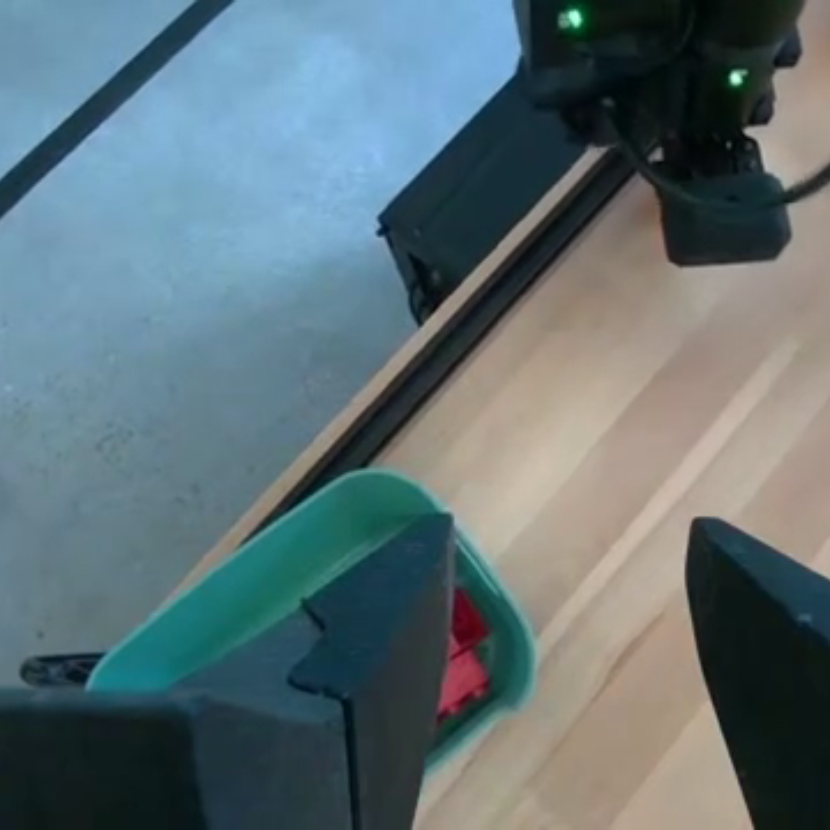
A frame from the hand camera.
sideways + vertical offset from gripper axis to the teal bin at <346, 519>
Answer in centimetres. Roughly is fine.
Left by 10 centimetres, then down by 14 centimetres.
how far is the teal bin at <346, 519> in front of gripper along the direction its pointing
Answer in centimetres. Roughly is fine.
27 centimetres.
